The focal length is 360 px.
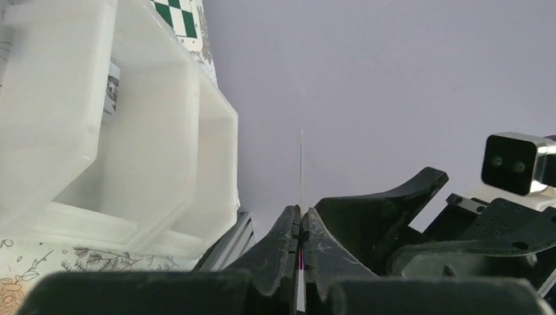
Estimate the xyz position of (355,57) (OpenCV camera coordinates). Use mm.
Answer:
(132, -171, 602)

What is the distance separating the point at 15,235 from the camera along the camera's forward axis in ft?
0.673

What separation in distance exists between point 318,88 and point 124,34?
1.257 feet

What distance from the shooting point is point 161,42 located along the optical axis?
0.312 m

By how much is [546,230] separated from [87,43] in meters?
0.289

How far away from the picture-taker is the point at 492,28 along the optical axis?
1.793 ft

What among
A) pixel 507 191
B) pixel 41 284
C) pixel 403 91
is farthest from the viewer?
pixel 403 91

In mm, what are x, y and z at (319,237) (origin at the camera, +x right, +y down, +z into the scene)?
(13, 24, 105)

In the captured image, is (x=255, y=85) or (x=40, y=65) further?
(x=255, y=85)

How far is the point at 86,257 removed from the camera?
0.968 ft

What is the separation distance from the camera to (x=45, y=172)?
7.86 inches

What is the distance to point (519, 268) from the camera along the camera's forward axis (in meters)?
0.177

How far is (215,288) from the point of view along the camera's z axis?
33 millimetres

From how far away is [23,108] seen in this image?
22.7 cm

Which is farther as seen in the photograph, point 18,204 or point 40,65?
point 40,65

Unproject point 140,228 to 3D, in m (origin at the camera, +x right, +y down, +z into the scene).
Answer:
(-0.111, 0.058, 0.293)

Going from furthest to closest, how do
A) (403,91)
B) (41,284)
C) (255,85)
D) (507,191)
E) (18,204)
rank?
(255,85)
(403,91)
(507,191)
(18,204)
(41,284)

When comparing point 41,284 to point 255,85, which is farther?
point 255,85

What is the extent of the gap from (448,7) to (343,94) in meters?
0.215

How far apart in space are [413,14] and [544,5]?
0.196m

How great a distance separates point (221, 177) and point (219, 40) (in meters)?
0.311

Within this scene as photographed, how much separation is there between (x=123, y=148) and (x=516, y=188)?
322mm

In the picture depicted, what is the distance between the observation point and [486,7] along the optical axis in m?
0.541
